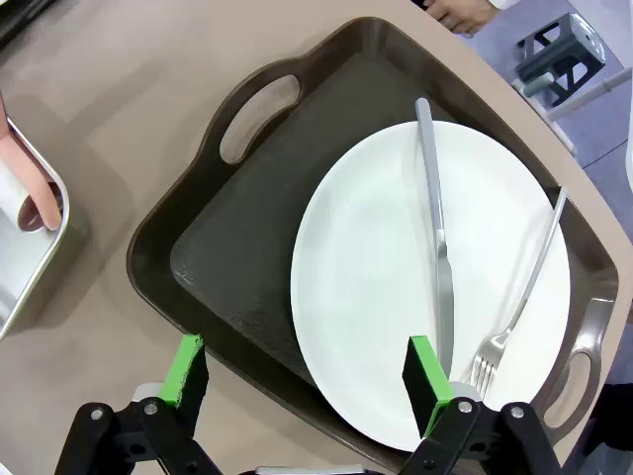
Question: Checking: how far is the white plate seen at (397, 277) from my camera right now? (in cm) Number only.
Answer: 25.7

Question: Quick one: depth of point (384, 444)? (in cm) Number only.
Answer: 24.3

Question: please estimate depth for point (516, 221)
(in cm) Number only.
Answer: 28.2

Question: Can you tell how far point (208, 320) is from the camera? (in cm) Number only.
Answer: 22.9

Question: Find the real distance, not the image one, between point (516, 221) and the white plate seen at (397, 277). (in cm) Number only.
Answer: 12.8

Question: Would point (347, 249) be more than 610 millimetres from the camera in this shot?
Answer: no

